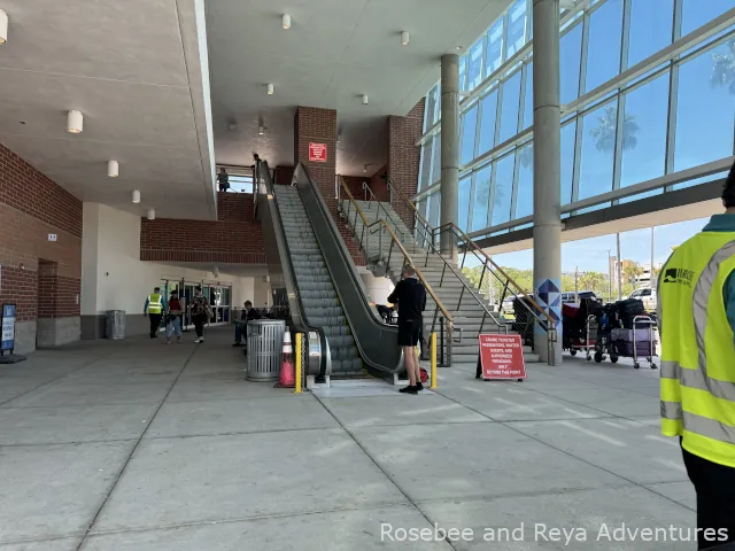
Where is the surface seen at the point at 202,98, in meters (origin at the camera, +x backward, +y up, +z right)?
(-8.27, 2.79, -2.59)

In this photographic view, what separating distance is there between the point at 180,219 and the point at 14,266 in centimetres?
881

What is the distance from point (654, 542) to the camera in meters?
2.85

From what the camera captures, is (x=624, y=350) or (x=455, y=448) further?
(x=624, y=350)

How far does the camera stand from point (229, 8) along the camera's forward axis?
13.2 m

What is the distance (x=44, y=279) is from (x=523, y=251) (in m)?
15.7

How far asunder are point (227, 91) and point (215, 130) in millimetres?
4469

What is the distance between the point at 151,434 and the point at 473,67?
799 inches

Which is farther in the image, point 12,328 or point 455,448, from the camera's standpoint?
point 12,328

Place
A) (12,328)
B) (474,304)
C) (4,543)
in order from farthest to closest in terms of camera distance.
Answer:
(474,304), (12,328), (4,543)

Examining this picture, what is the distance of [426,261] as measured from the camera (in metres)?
15.0

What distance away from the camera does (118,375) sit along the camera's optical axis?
8.71m

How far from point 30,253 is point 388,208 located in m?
11.6

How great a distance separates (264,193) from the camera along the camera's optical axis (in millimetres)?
16703

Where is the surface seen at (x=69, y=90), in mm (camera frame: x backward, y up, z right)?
(-8000, 2817, -4526)

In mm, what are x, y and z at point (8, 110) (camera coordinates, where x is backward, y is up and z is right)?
(-8789, 2750, -5988)

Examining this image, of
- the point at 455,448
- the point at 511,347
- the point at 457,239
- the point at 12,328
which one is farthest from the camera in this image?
the point at 457,239

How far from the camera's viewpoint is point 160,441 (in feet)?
15.5

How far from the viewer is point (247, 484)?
12.0 ft

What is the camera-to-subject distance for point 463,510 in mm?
3248

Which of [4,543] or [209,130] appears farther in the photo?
[209,130]

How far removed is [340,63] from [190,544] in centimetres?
1551

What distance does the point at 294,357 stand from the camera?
843 centimetres
